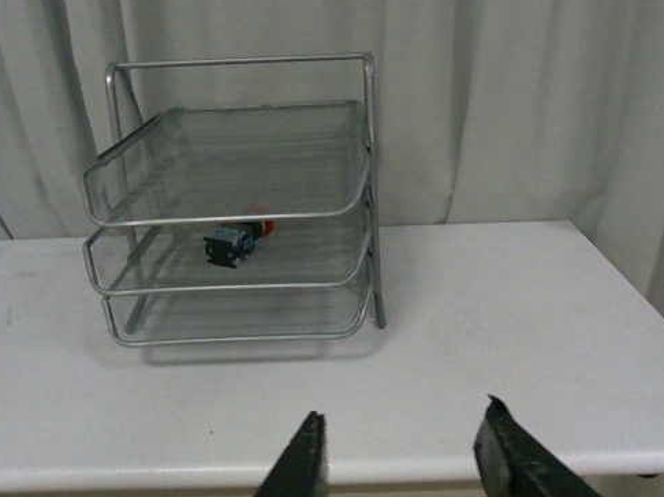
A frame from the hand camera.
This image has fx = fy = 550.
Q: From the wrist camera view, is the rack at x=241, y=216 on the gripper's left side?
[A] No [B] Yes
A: B
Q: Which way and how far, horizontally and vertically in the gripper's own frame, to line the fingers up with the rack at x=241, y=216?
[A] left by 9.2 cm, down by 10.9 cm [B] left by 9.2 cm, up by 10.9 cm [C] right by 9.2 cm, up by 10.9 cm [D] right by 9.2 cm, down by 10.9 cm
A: A
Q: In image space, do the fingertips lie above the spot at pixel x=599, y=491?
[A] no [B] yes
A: B
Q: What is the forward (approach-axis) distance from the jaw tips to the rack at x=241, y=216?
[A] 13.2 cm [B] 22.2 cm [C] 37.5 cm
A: C
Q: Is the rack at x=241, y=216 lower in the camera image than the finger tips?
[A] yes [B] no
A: B
